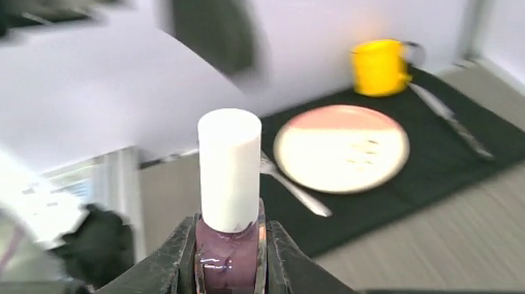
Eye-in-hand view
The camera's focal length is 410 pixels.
Q1. What is the true length of the cap @ (230, 132), not its size in pixels? Reply in plain English.
A1. Probably 3.4cm.

